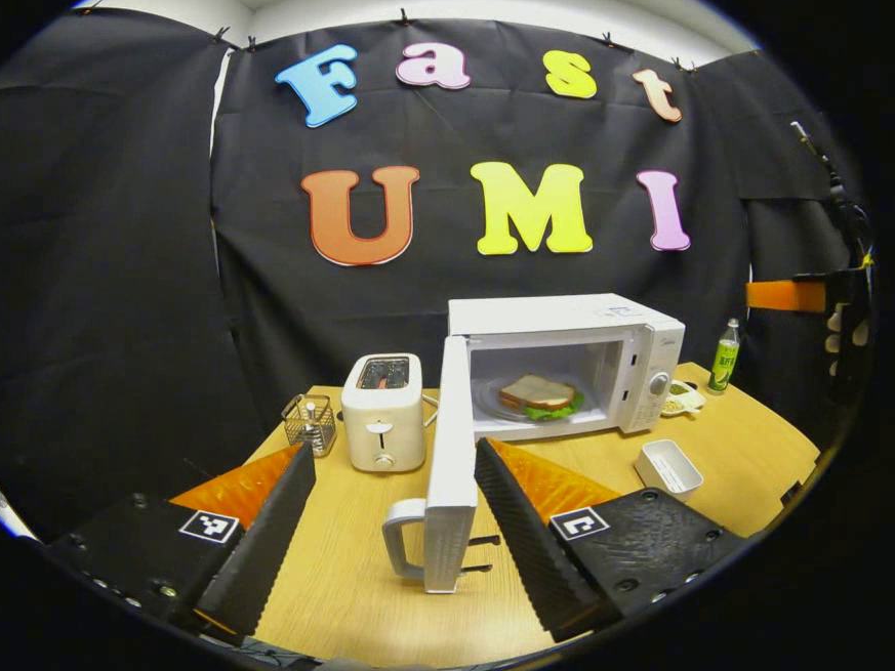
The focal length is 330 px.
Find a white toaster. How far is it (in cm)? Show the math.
Position in the image: (383, 385)
Edge pixels: (343, 415), (423, 410)
Apparent size = √((423 - 343)² + (415 - 410)²) = 80 px
Real size ≈ 11.7 cm
Depth = focal length × real size / apparent size = 330 × 11.7 / 80 = 48.3 cm
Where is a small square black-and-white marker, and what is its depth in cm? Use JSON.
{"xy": [210, 526], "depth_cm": 6.1}
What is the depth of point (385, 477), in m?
0.461
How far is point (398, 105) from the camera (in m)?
0.783
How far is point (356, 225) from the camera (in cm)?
82.9
